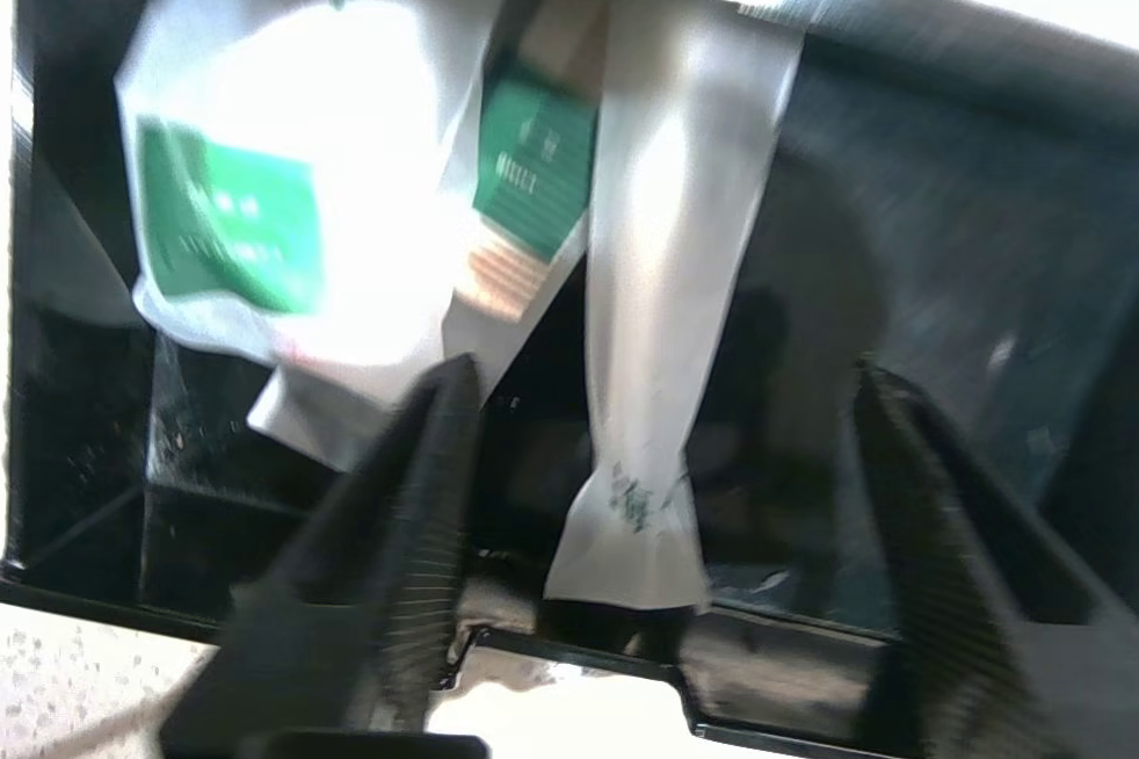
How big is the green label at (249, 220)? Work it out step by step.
True size ≈ 2.7 cm
Opposite edges: (143, 205), (319, 231)
Apparent size = √((319 - 143)² + (231 - 205)²) = 178 px
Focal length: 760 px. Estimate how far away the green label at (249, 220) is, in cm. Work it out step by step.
Depth = focal length · true size / apparent size = 760 · 2.7 / 178 = 11.5 cm
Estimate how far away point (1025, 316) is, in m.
0.16
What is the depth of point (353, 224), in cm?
13.0
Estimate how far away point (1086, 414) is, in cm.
16.2
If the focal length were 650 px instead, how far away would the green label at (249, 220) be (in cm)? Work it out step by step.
Depth = focal length · true size / apparent size = 650 · 2.7 / 178 = 9.9 cm
